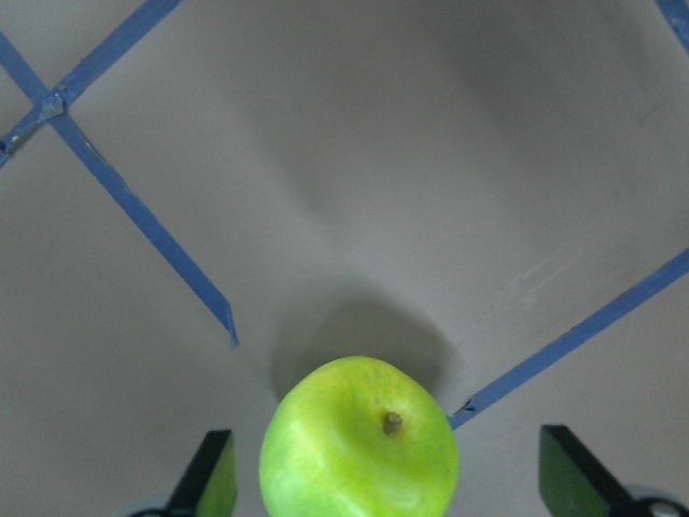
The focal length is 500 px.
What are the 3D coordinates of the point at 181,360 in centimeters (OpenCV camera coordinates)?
(-8.3, 5.1, 25.0)

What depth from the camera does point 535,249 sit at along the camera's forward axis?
234 mm

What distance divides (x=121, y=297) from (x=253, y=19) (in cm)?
14.3

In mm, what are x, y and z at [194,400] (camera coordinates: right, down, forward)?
(-78, 72, 255)

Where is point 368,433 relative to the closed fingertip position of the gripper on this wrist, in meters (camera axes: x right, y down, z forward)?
(-0.003, 0.012, 0.038)

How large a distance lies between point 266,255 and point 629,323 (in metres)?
0.18

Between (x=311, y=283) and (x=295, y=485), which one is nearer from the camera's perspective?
(x=295, y=485)

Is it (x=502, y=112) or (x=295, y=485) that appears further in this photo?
(x=502, y=112)

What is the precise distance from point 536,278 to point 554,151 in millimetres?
59

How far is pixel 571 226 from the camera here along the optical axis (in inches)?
9.11

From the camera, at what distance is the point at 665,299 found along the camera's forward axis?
0.24m

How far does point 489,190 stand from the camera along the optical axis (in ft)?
0.75

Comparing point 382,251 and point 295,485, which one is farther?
point 382,251

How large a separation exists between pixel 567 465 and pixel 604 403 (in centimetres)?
14.6

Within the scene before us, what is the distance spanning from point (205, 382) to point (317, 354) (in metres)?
0.06

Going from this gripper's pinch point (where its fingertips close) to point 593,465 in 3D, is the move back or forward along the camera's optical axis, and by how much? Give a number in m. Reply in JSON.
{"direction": "back", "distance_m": 0.041}

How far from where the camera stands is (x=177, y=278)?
0.24 meters

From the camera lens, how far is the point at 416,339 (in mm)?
245

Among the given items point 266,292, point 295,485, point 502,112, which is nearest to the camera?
point 295,485

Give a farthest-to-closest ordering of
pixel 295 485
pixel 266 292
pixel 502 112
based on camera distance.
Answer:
1. pixel 266 292
2. pixel 502 112
3. pixel 295 485

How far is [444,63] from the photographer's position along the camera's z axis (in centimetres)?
21.7

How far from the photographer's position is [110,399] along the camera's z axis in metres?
0.26

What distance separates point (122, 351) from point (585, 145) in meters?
0.24

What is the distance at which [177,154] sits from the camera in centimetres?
22.9

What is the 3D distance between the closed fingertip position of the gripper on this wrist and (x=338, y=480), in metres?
0.04

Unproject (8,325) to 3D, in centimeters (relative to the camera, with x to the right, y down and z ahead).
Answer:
(-16.9, 3.4, 24.9)

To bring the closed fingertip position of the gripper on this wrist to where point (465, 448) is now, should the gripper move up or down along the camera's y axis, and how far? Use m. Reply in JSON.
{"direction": "down", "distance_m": 0.040}
